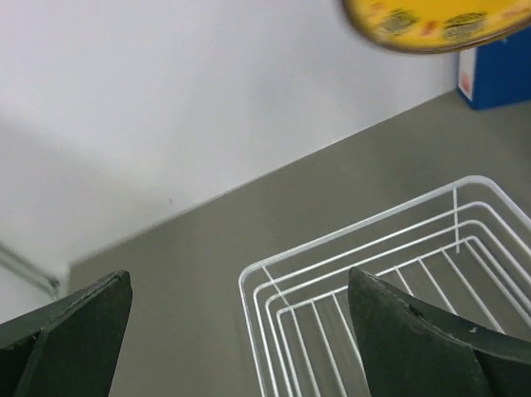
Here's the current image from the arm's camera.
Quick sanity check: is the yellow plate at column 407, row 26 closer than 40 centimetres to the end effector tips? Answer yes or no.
yes

